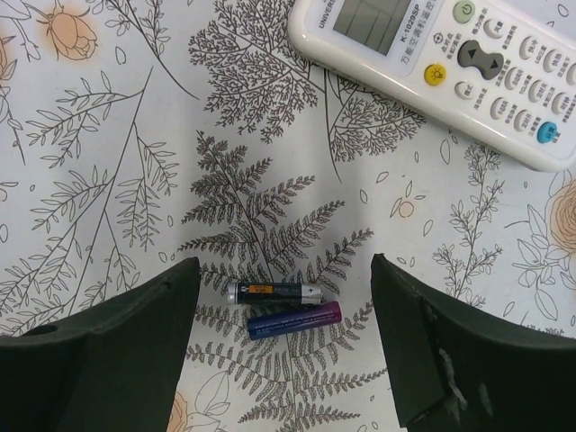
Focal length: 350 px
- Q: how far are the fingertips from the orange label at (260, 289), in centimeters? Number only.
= 1.8
